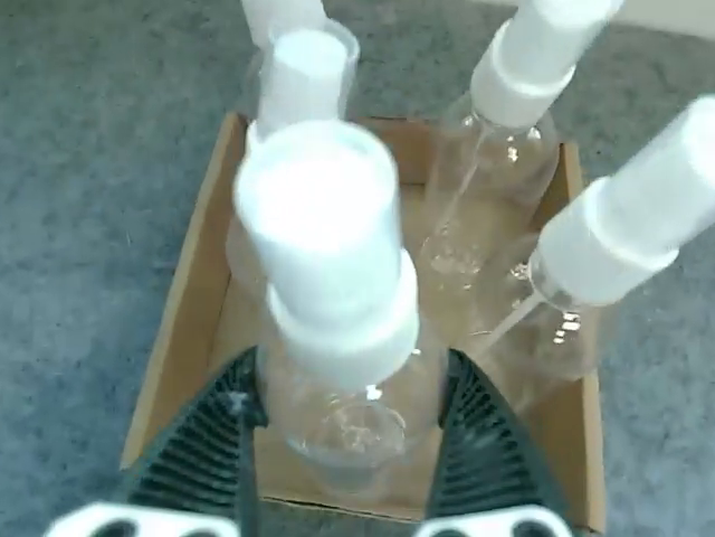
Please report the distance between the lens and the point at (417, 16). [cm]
30.4 centimetres
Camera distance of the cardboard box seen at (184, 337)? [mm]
189 millimetres
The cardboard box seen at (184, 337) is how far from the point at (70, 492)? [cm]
7.6 centimetres
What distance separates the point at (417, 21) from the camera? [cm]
30.2 centimetres
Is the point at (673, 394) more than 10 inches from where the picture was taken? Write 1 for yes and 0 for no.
0
